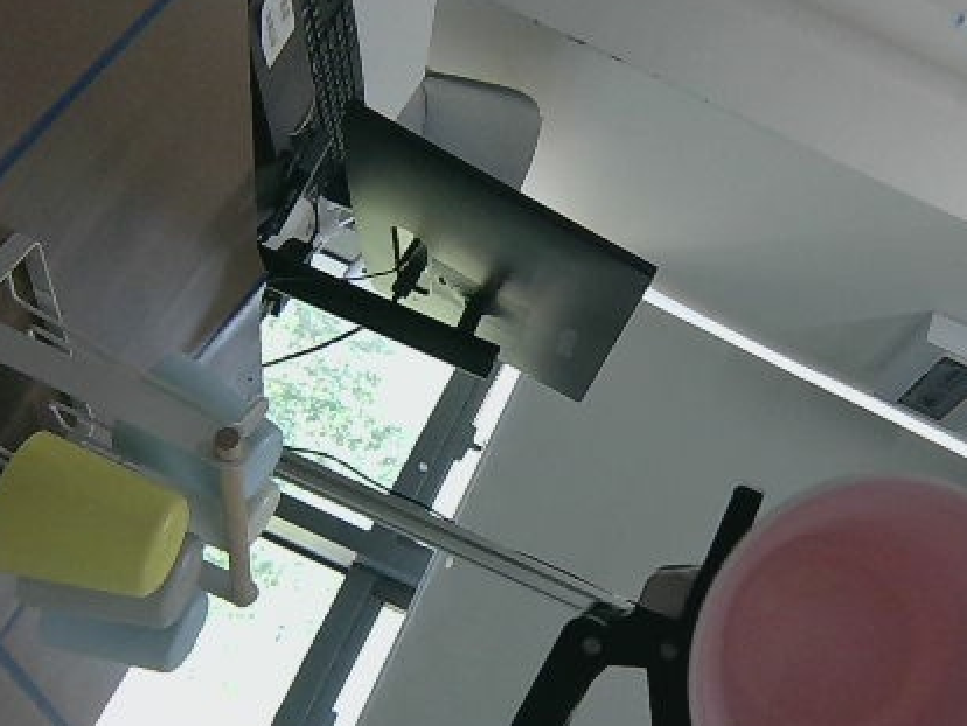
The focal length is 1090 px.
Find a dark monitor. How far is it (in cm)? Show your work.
Pixel: (531, 283)
Endpoints: (348, 187), (618, 335)
Size in the image = √((618 − 348)² + (335 − 187)²) = 308 px
True size ≈ 31.5 cm
Distance = focal length × true size ÷ size in the image = 1090 × 31.5 ÷ 308 = 111.5 cm
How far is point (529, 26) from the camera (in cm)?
231.3
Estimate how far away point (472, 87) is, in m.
2.25
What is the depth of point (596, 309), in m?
1.09
